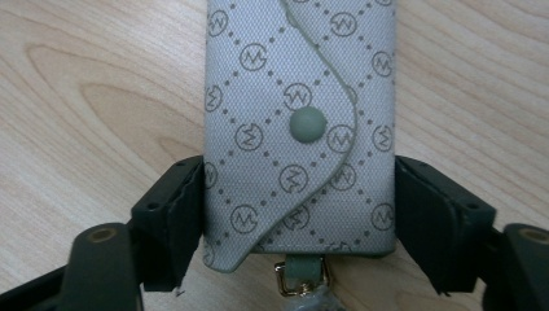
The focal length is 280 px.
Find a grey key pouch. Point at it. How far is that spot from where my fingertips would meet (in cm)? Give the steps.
Where the fingertips would meet: at (296, 171), depth ≈ 11.2 cm
Grey key pouch: at (298, 130), depth ≈ 7.4 cm
Ahead = object depth - fingertip depth = 7.4 - 11.2 = -3.8 cm
Right of the fingertips ≈ -0.2 cm
Down from the fingertips ≈ -1.3 cm
Straight-line distance = √(ahead² + right² + down²) = √((-3.8)² + (-0.2)² + (-1.3)²) = 4.0 cm
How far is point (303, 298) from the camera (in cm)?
10.0
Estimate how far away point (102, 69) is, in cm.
11.2
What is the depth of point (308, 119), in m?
0.074
